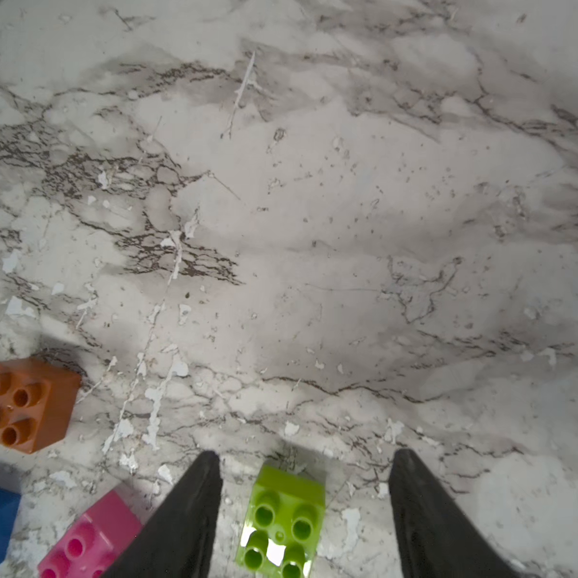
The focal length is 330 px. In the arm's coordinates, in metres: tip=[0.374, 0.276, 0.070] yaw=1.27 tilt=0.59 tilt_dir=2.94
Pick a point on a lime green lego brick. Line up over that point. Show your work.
Lime green lego brick: pixel (281, 534)
Spot straight below the gripper: (307, 417)
Error right in the image ≈ -0.009 m
Error up in the image ≈ -0.037 m
Image right, in the arm's axes = (cos(yaw), sin(yaw)) = (cos(1.27), sin(1.27)) = (0.296, 0.955)
Image up, in the arm's axes = (-sin(yaw), cos(yaw)) = (-0.955, 0.296)
Move = error right × image right + error up × image up = -0.009 × (0.296, 0.955) + (-0.037) × (-0.955, 0.296) = (0.033, -0.020) m
Goal = tip + move = (0.374, 0.276) + (0.033, -0.020) = (0.407, 0.256) m
Distance to move = √(0.033² + (-0.020)²) = 0.039 m
Lined up to begin with (within 0.02 m)? 0.039 ≥ 0.02, so no
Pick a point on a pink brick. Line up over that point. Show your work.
Pink brick: pixel (104, 531)
Spot straight below the gripper: (307, 417)
Error right in the image ≈ -0.087 m
Error up in the image ≈ -0.043 m
Image right, in the arm's axes = (cos(yaw), sin(yaw)) = (cos(1.27), sin(1.27)) = (0.296, 0.955)
Image up, in the arm's axes = (-sin(yaw), cos(yaw)) = (-0.955, 0.296)
Move = error right × image right + error up × image up = -0.087 × (0.296, 0.955) + (-0.043) × (-0.955, 0.296) = (0.015, -0.096) m
Goal = tip + move = (0.374, 0.276) + (0.015, -0.096) = (0.389, 0.180) m
Distance to move = √(0.015² + (-0.096)²) = 0.097 m
Lined up to begin with (within 0.02 m)? 0.097 ≥ 0.02, so no
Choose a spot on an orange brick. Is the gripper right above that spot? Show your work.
Orange brick: pixel (20, 418)
Spot straight below the gripper: (307, 417)
Error right in the image ≈ -0.129 m
Error up in the image ≈ 0.001 m
Image right, in the arm's axes = (cos(yaw), sin(yaw)) = (cos(1.27), sin(1.27)) = (0.296, 0.955)
Image up, in the arm's axes = (-sin(yaw), cos(yaw)) = (-0.955, 0.296)
Move = error right × image right + error up × image up = -0.129 × (0.296, 0.955) + 0.001 × (-0.955, 0.296) = (-0.039, -0.123) m
Goal = tip + move = (0.374, 0.276) + (-0.039, -0.123) = (0.335, 0.153) m
Distance to move = √((-0.039)² + (-0.123)²) = 0.129 m
Lined up (within 0.02 m)? 0.129 ≥ 0.02, so no
